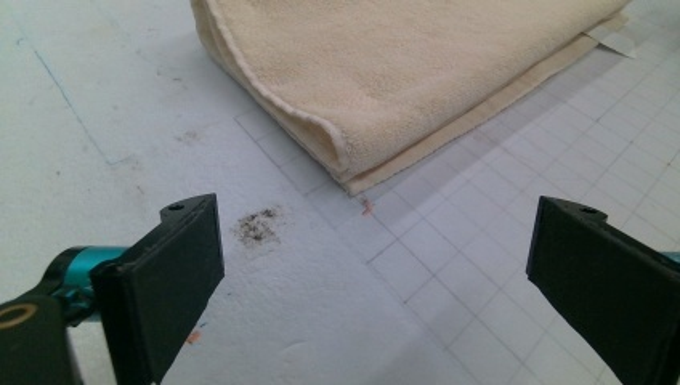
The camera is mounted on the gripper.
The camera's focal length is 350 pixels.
Q1. When you look at this picture and think about how far things are from the camera, which would you say is nearer, the point at <79, 214> or the point at <154, 243>?
A1. point at <154, 243>

Q2. Please compute the straight-line distance between the point at <586, 103> and the point at <467, 39>. (in cm) Just the number.
A2. 10.4

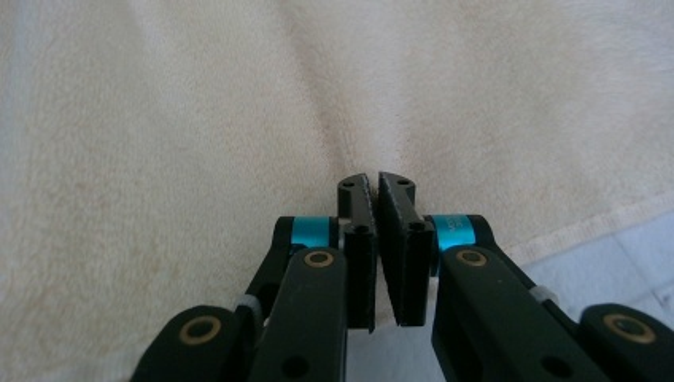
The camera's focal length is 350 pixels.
Q3. When you look at this picture and think about how far things are from the camera, which would you say is nearer, the point at <123, 350> or the point at <58, 115>?
A3. point at <123, 350>

Q4. Please compute the straight-line distance between the point at <58, 115> and the point at <72, 207>. (in cm) Just the number.
A4. 4.1

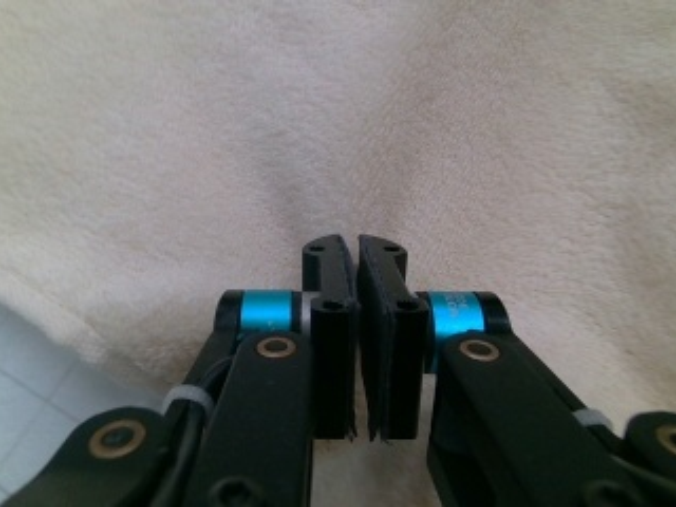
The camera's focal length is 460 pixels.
Q5. When you look at this picture and think about how far things are from the camera, which would you say is nearer, the point at <368, 140> or the point at <451, 465>?
A5. point at <451, 465>

Q6. Please compute the straight-line distance between the point at <497, 339> and the point at <451, 465>. (in cm) Just the number.
A6. 2.1

